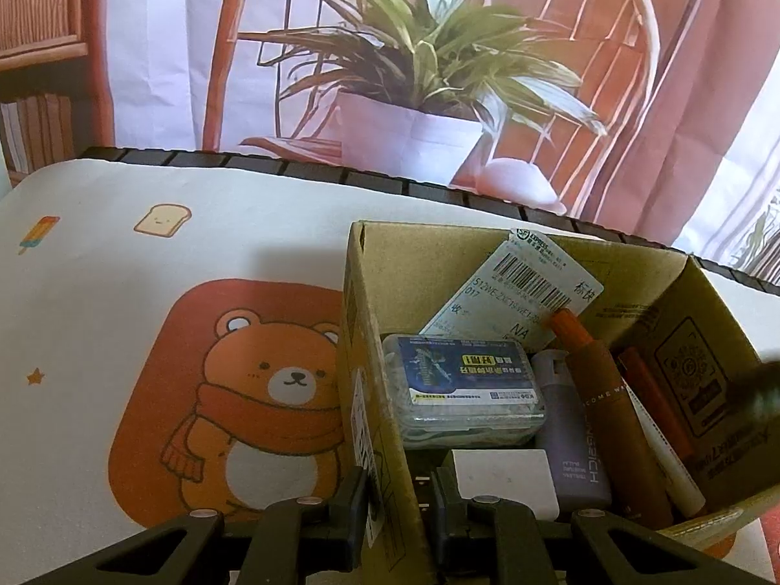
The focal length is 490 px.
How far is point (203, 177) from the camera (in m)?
0.391
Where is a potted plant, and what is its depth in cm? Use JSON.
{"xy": [427, 73], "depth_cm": 37.4}
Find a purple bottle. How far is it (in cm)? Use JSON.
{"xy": [577, 474], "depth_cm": 20.4}
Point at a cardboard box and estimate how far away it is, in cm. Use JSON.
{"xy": [656, 304], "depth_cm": 26.7}
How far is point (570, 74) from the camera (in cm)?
35.8
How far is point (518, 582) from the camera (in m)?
0.067
